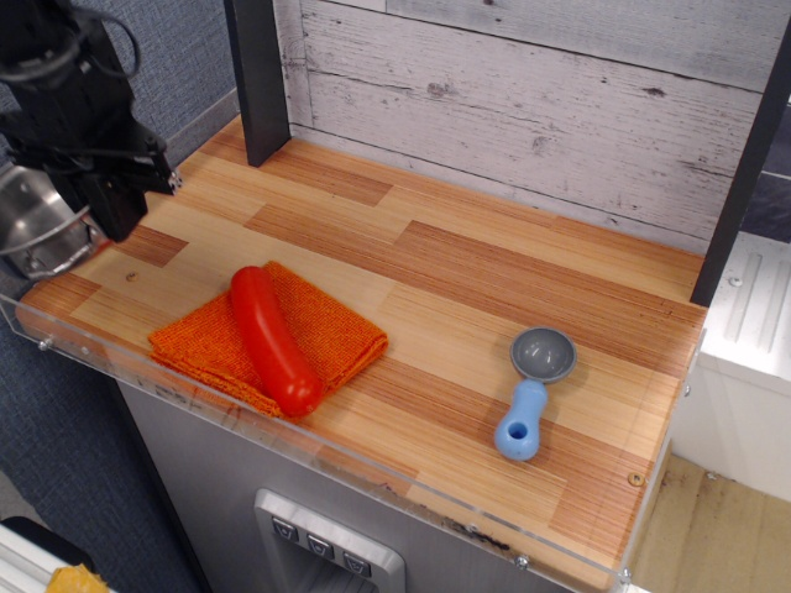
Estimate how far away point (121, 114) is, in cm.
37.3
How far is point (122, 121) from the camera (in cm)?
36.9
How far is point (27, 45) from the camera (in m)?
0.320
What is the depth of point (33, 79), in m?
0.323
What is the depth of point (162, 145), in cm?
35.5
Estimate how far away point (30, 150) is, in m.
0.390
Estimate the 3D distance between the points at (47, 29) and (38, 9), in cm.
0.9
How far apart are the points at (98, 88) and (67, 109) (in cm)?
2.3
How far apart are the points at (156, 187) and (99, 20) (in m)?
0.081
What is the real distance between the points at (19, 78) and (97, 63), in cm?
4.2
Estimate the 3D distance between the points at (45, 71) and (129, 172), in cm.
6.4
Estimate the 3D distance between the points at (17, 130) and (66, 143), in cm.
3.3
